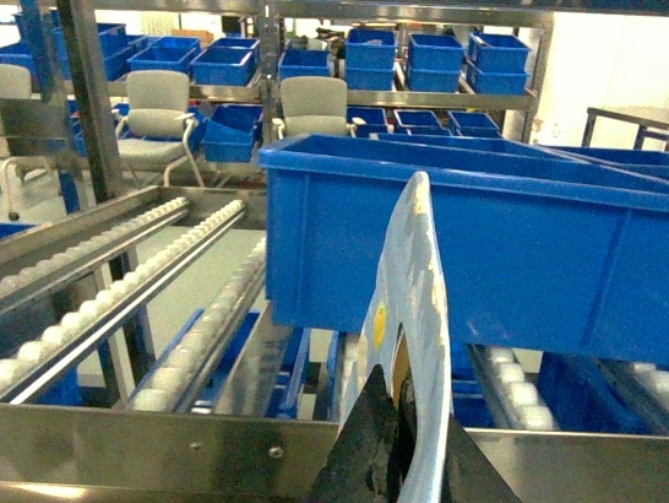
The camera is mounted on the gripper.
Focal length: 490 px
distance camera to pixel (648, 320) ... 0.469 metres.
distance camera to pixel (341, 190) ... 0.445 metres.
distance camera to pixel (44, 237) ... 0.841 metres.
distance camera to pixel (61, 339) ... 0.526 metres.
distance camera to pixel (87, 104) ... 1.011 metres.
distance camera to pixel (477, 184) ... 0.423 metres.
